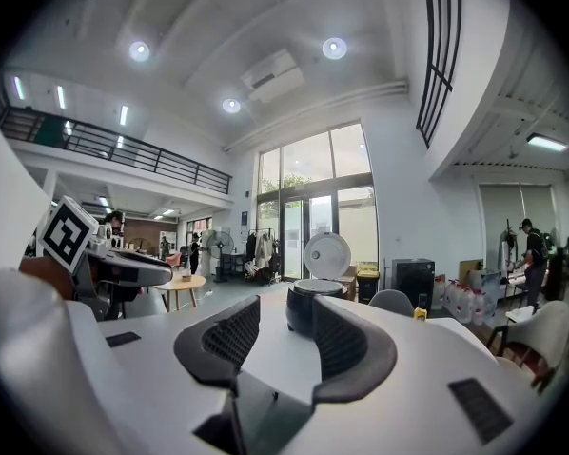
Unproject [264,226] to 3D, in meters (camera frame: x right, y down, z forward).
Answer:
(-0.757, -0.053, 5.579)

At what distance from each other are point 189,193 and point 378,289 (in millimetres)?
6497

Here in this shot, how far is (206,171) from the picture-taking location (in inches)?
212.36

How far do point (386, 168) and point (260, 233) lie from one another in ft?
14.045

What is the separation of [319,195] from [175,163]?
215.26 inches

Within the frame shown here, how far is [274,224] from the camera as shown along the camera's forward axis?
5321 millimetres

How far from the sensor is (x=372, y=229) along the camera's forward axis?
139.37 inches

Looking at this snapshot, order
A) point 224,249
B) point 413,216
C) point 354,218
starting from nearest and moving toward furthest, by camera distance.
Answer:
point 413,216 → point 354,218 → point 224,249

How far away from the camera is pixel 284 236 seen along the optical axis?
16.514 feet

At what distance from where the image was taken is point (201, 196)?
16.703ft

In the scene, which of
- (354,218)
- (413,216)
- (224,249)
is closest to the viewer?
(413,216)

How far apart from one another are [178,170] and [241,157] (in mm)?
2936

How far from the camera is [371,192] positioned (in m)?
3.638

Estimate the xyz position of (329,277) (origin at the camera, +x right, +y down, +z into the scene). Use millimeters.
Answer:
(288, 319, 876)

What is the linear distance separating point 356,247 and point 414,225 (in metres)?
1.586

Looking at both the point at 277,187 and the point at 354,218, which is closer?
the point at 354,218

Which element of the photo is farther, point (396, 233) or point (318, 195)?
point (318, 195)

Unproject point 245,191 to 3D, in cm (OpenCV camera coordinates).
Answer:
(-162.3, -150.5, 588.4)

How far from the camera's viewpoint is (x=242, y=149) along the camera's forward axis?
6.304 metres

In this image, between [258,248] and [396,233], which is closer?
[396,233]

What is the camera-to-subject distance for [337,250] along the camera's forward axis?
0.895 m

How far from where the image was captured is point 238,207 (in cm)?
602.2

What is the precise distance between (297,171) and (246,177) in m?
2.298
